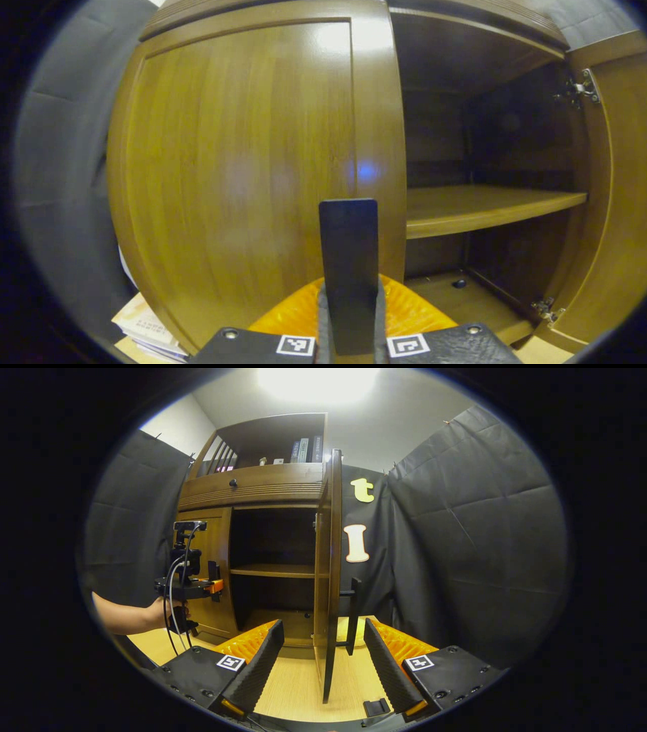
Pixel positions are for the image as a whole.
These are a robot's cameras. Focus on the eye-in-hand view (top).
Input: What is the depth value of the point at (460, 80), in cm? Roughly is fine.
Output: 36 cm.
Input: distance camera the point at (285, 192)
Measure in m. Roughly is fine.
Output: 0.16 m.
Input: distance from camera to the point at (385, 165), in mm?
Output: 146 mm.
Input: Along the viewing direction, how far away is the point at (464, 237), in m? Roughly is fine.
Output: 0.54 m.
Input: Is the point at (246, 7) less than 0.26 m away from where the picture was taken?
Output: Yes.
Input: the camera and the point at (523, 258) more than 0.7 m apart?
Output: No.
